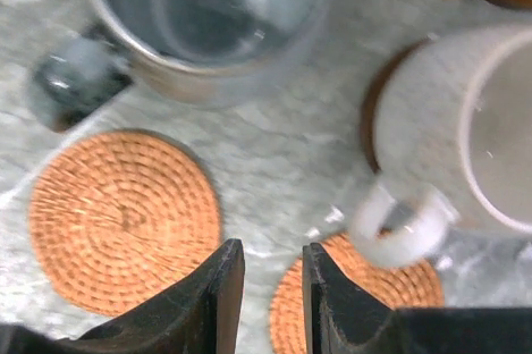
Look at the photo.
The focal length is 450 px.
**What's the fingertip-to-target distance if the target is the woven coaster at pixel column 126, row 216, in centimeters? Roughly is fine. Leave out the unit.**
12

